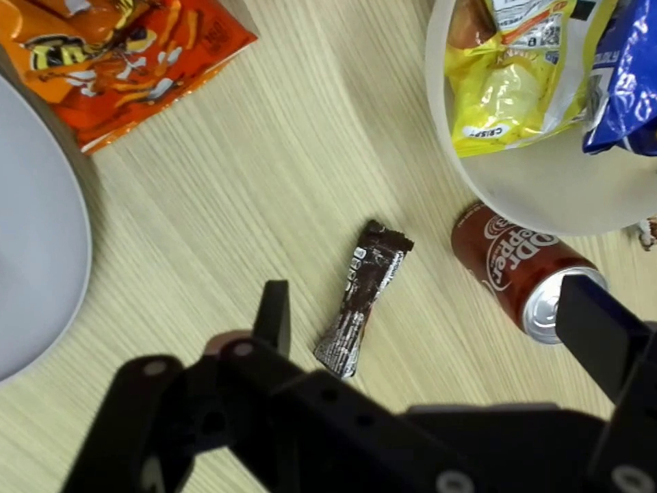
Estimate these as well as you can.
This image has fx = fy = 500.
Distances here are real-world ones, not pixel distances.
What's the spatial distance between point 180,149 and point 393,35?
14.7 cm
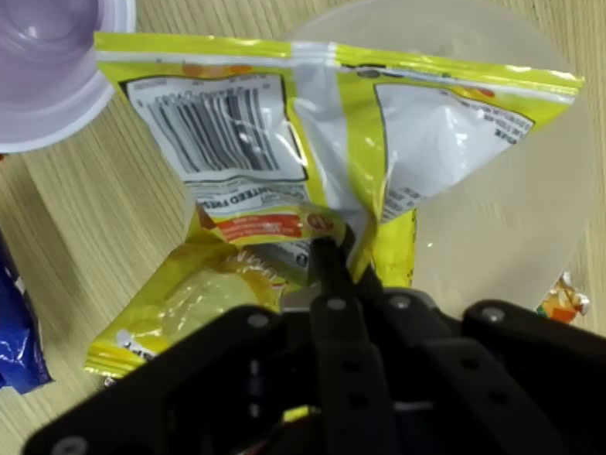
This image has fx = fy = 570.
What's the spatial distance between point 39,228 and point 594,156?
34.7 cm
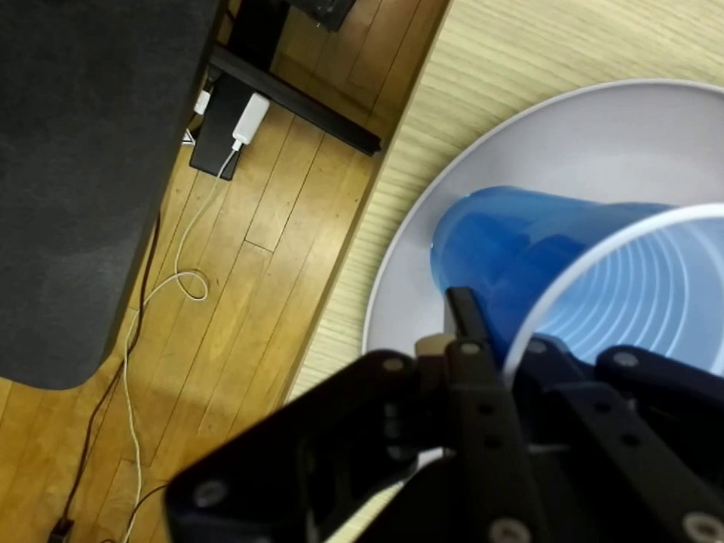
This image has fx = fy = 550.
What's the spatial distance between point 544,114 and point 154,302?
89.3 cm
